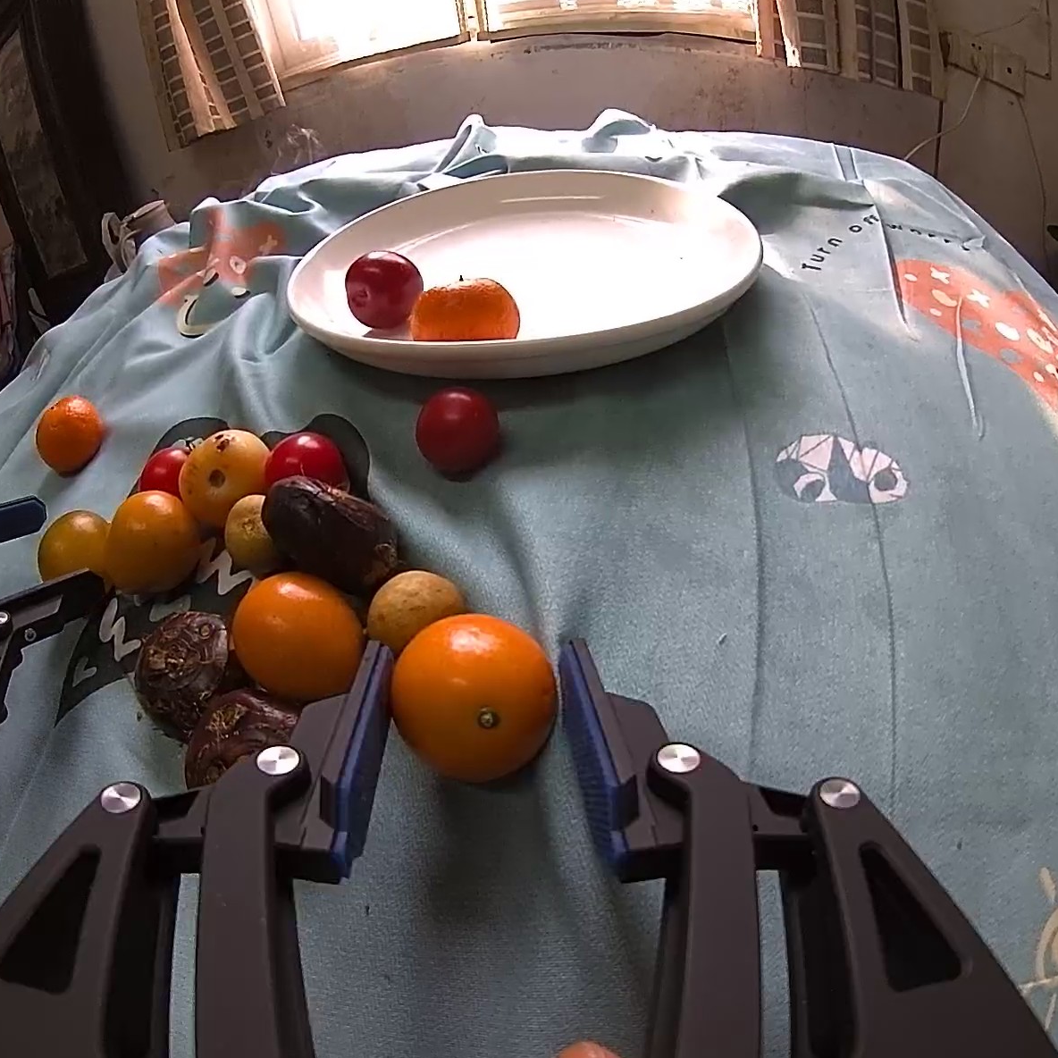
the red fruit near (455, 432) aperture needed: 2.9 cm
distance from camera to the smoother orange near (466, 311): 20.4 cm
